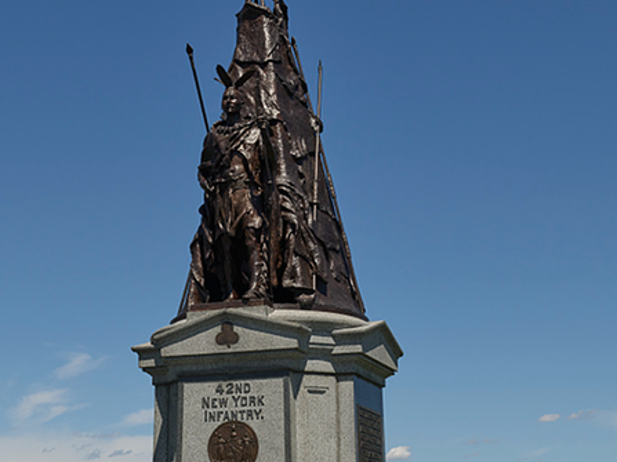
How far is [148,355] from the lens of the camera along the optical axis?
10.7 metres

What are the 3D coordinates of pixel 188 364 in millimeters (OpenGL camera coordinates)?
(-1124, -1250, -10417)

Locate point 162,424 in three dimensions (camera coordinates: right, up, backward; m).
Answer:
(-1.41, -1.86, -10.69)

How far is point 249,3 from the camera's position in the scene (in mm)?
12723

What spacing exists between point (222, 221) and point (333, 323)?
168cm

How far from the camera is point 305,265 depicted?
36.8 ft

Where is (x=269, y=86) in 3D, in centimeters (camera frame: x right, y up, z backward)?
(-41, 153, -1209)

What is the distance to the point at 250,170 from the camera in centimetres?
1148

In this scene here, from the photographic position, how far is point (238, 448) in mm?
10091

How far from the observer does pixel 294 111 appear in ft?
41.1

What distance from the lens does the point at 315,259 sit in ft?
37.2

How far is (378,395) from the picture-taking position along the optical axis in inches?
442

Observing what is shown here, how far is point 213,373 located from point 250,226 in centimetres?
163

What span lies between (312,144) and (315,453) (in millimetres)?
4051

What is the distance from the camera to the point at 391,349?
11.4 meters
